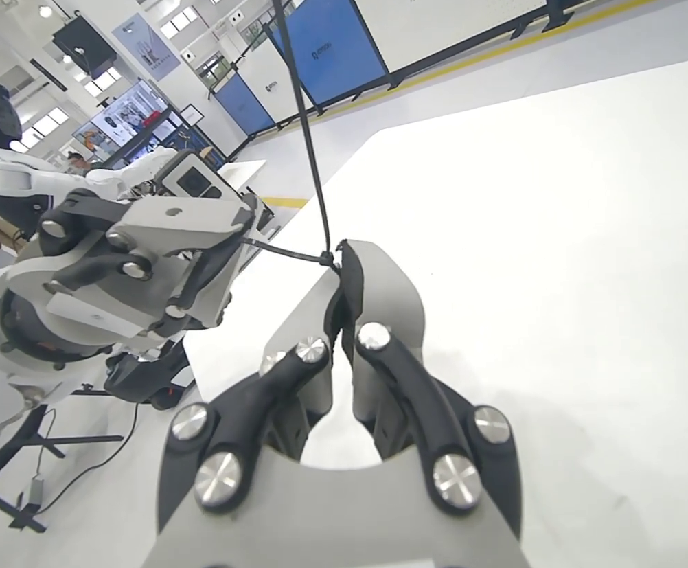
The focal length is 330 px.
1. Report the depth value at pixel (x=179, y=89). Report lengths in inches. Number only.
152.6
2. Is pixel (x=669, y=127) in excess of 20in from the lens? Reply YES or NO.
NO
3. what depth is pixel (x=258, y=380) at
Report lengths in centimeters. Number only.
8.4
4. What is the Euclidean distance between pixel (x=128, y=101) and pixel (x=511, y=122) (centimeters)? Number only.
470.0
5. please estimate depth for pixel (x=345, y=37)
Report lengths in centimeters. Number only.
263.9
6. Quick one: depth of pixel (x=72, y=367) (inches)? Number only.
7.9
